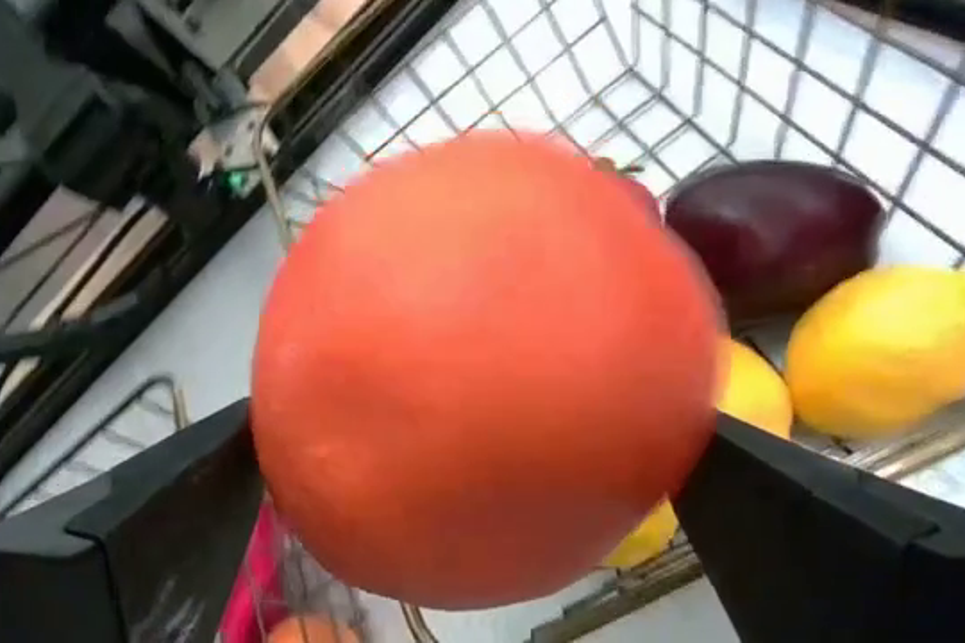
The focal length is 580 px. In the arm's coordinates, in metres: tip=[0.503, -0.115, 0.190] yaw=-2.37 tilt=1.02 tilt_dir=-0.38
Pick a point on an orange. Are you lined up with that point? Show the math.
Orange: pixel (483, 365)
Going straight down, the gripper lands at: (458, 422)
Gap right in the picture ~ 0.024 m
Gap up in the picture ~ -0.011 m, after correcting for the viewing angle (in raw pixels, the point is above the landing spot)
Picture right, in the arm's axes = (cos(yaw), sin(yaw)) = (cos(-2.37), sin(-2.37)) = (-0.717, -0.697)
Picture up, in the arm's axes = (-sin(yaw), cos(yaw)) = (0.697, -0.717)
Move = gap right * picture right + gap up * picture up = 0.024 * (-0.717, -0.697) + (-0.011) * (0.697, -0.717) = (-0.025, -0.009) m
Target = tip + move = (0.503, -0.115) + (-0.025, -0.009) = (0.478, -0.124) m
Distance to move = sqrt((-0.025)**2 + (-0.009)**2) = 0.027 m
Lined up (within 0.02 m)? 0.027 >= 0.02, so no
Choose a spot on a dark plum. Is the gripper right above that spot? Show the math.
Dark plum: pixel (774, 225)
Going straight down, the gripper lands at: (458, 422)
Gap right in the picture ~ 0.072 m
Gap up in the picture ~ 0.096 m
Picture right, in the arm's axes = (cos(yaw), sin(yaw)) = (cos(-2.37), sin(-2.37)) = (-0.717, -0.697)
Picture up, in the arm's axes = (-sin(yaw), cos(yaw)) = (0.697, -0.717)
Move = gap right * picture right + gap up * picture up = 0.072 * (-0.717, -0.697) + 0.096 * (0.697, -0.717) = (0.015, -0.119) m
Target = tip + move = (0.503, -0.115) + (0.015, -0.119) = (0.518, -0.234) m
Distance to move = sqrt(0.015**2 + (-0.119)**2) = 0.120 m
Lined up (within 0.02 m)? 0.120 >= 0.02, so no
